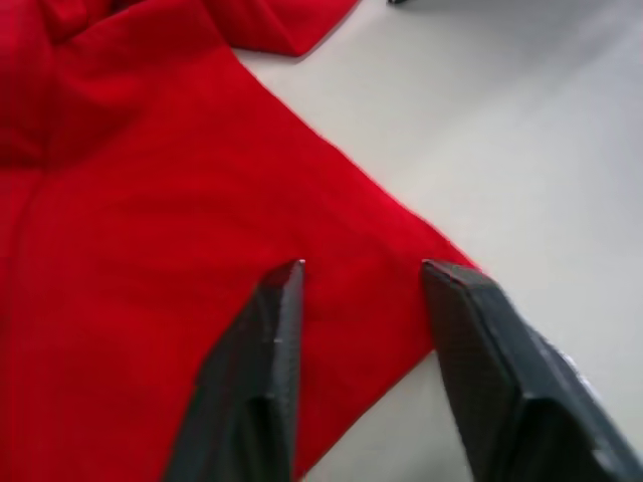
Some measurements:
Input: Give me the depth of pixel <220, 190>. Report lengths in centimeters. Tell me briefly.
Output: I'd say 12.2 cm.
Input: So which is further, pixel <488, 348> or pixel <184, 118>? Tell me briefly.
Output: I think pixel <184, 118>.
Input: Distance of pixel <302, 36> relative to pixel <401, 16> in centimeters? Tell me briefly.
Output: Close to 4.0 cm.
